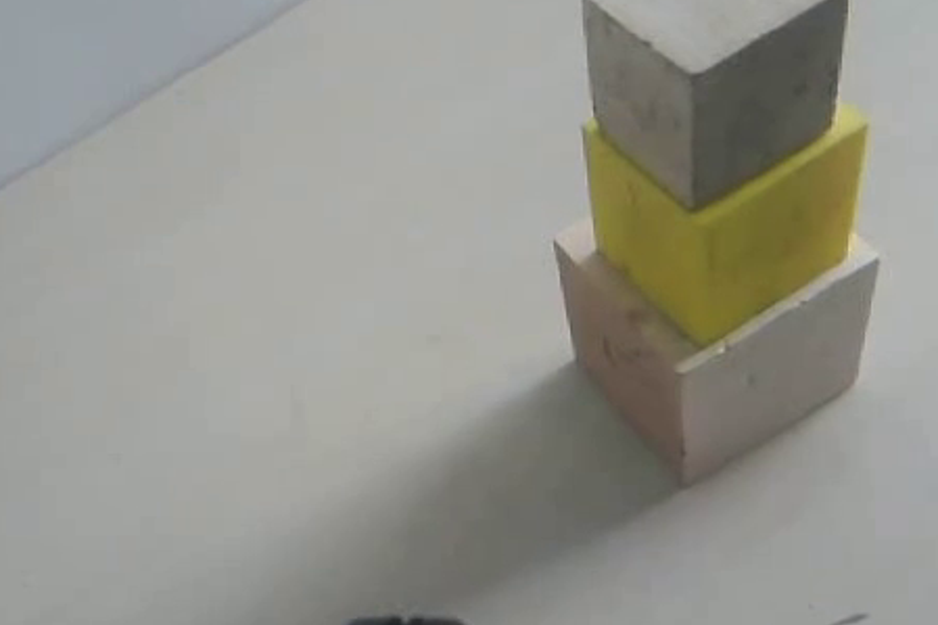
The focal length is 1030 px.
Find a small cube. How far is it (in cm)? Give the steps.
Pixel: (711, 59)
Opposite edges: (592, 87), (836, 87)
Apparent span = 836 - 592 = 244 px
Physical span ≈ 6.7 cm
Distance from the camera = focal length · physical span / apparent span = 1030 · 6.7 / 244 = 28.3 cm
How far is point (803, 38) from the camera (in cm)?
26.6
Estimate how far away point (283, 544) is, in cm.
44.0
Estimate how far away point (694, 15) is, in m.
0.269
